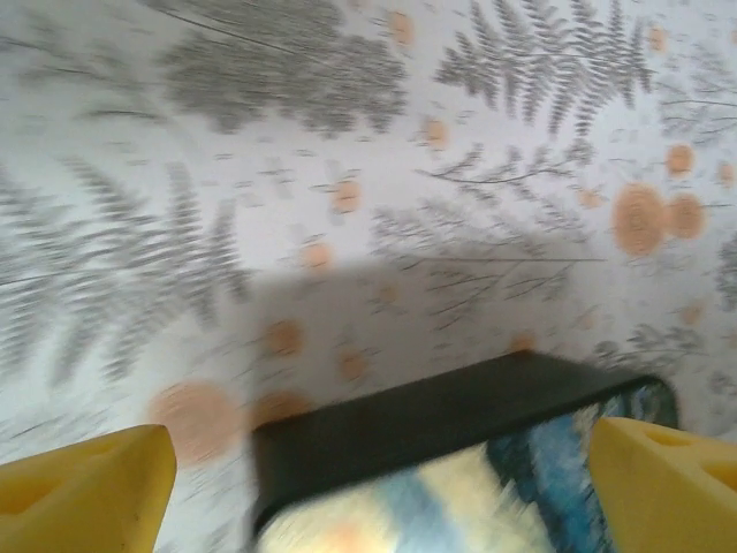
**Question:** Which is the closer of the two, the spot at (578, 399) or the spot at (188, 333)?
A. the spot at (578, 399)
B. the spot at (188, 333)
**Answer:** A. the spot at (578, 399)

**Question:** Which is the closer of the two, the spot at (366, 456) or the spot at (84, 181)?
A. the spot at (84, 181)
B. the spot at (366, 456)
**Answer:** B. the spot at (366, 456)

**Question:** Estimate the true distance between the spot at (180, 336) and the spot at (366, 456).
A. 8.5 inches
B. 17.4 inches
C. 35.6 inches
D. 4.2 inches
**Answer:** D. 4.2 inches

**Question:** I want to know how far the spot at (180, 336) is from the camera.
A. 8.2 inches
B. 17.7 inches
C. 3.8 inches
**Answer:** A. 8.2 inches

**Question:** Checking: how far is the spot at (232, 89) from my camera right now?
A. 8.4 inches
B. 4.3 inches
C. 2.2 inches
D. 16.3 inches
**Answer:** A. 8.4 inches

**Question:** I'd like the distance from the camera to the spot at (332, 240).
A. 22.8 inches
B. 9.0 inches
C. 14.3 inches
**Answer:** B. 9.0 inches

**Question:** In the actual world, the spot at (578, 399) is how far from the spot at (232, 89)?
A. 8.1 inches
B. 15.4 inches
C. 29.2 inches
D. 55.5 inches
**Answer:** A. 8.1 inches

